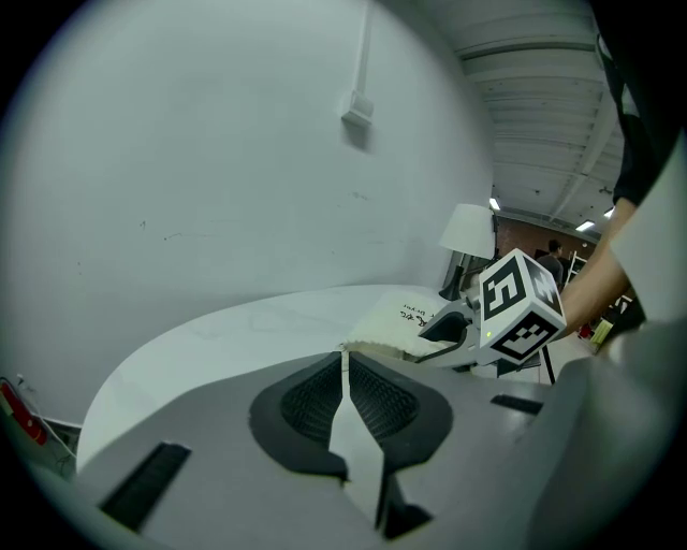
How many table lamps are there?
Just one.
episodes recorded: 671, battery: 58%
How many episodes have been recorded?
671 episodes have been recorded.
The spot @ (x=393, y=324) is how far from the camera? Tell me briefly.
That's 29.4 centimeters.
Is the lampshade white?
Yes, the lampshade is white.
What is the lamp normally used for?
It is normally used to light up a space.
